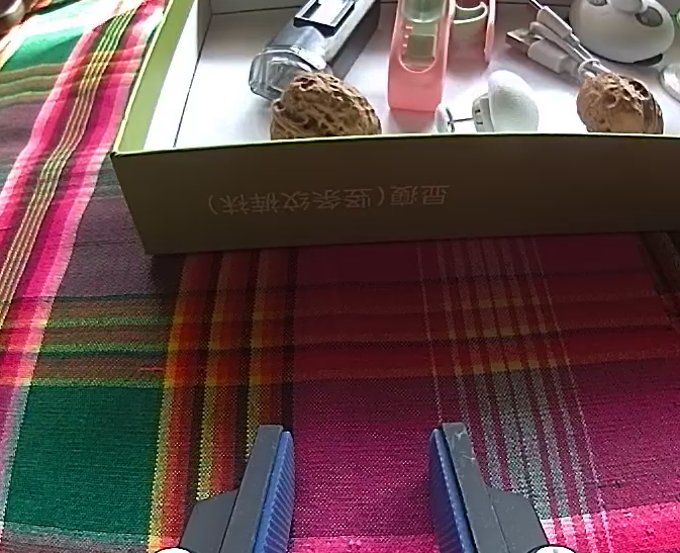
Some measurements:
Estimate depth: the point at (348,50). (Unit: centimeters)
21 cm
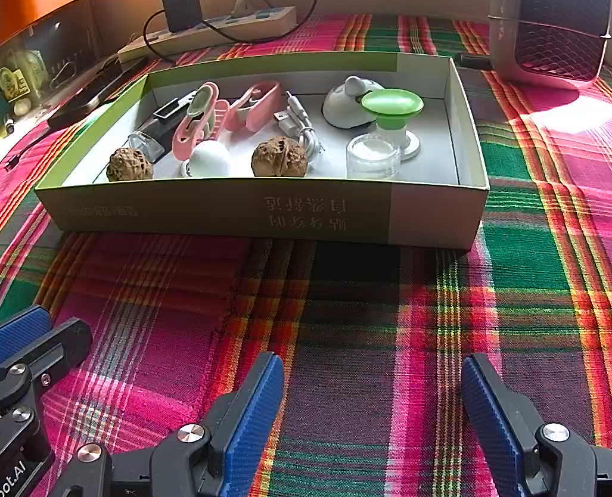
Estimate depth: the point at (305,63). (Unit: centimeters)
24 cm
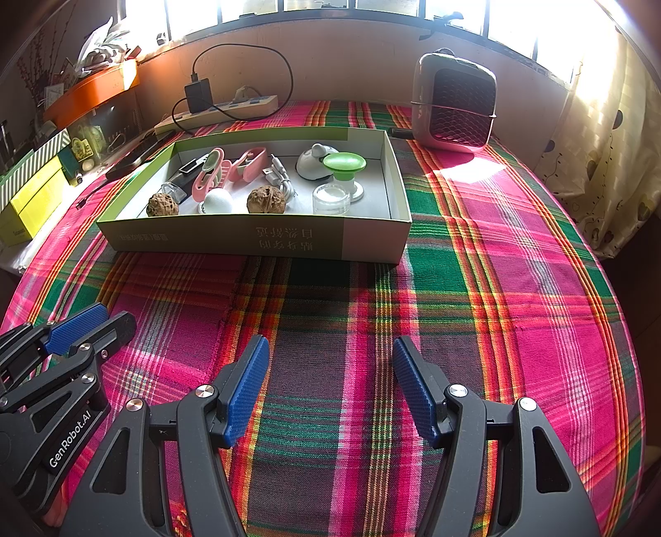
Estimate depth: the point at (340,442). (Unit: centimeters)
10 cm
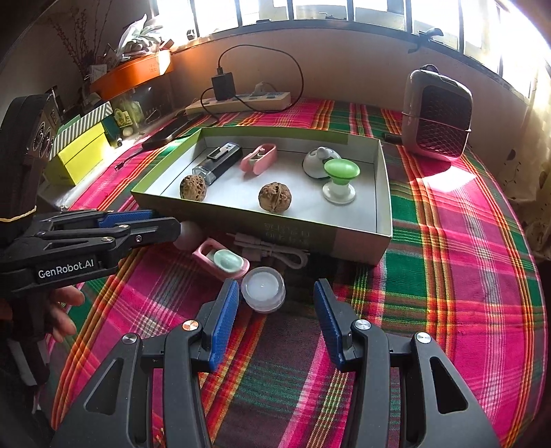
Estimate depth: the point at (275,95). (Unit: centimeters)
39 cm
